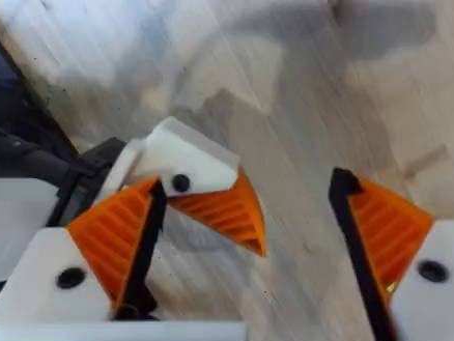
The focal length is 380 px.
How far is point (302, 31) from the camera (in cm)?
34.8
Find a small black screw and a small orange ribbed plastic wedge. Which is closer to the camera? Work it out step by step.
Small black screw: pixel (433, 271), depth ≈ 12.3 cm
Small orange ribbed plastic wedge: pixel (226, 210), depth ≈ 23.1 cm
Compare the depths: 12.3 < 23.1
Answer: small black screw
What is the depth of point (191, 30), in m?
0.355
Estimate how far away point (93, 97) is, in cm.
38.3
